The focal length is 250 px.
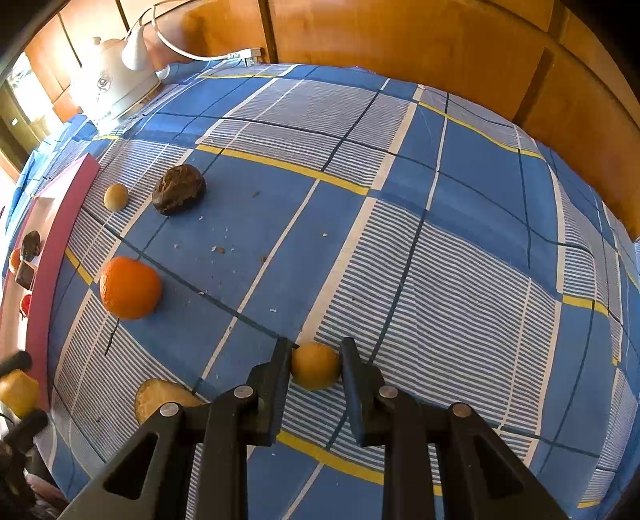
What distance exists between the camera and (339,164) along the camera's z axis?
16.9cm

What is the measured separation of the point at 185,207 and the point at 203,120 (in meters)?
0.136

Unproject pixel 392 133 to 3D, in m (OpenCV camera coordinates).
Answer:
(0.068, -0.127, 0.181)

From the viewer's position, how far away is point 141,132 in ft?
0.706

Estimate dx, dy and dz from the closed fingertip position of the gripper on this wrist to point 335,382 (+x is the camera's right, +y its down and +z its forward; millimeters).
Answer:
(9, 13, -18)

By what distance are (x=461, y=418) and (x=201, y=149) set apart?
0.260 meters

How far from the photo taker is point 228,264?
0.146m

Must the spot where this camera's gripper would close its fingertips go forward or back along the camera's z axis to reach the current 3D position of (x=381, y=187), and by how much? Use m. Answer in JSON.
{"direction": "forward", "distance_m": 0.030}

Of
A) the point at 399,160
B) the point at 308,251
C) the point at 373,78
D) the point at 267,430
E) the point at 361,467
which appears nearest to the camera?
the point at 267,430

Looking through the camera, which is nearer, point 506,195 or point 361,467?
point 361,467

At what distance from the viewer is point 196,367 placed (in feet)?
0.403

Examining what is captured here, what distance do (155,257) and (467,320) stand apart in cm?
21.1

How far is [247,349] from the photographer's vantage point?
12.6 cm

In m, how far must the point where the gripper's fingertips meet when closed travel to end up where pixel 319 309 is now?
0.021

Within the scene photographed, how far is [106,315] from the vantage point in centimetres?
13.4

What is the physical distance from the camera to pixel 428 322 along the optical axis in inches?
4.93

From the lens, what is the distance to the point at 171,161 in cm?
18.7

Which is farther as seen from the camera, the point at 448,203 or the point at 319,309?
the point at 448,203

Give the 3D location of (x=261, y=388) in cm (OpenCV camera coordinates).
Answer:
(-1.9, 3.9, 8.1)

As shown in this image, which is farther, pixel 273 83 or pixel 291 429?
pixel 273 83

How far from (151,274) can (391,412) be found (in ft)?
0.467

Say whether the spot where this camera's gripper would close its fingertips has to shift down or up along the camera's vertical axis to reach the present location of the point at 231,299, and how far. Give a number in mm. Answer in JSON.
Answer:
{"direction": "up", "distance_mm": 25}

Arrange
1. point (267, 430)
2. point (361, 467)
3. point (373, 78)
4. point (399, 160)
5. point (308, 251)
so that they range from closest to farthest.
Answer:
point (267, 430) → point (361, 467) → point (308, 251) → point (399, 160) → point (373, 78)

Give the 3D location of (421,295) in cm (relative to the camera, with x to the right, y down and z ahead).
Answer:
(6.1, 0.9, 13.1)

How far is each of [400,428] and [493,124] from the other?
32.5cm

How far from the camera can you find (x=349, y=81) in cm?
22.0
